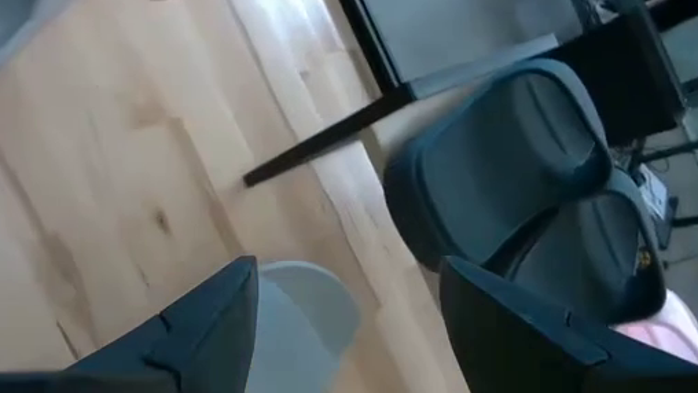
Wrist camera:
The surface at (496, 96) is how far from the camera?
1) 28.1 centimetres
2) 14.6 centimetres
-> 1
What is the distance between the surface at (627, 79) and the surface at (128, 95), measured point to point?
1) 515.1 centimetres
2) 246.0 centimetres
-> 2
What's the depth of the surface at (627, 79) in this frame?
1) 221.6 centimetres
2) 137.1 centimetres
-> 1
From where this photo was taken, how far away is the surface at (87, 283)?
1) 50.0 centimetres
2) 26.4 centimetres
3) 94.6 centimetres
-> 2
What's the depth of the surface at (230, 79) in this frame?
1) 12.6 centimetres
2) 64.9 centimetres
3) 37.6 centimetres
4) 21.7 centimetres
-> 3
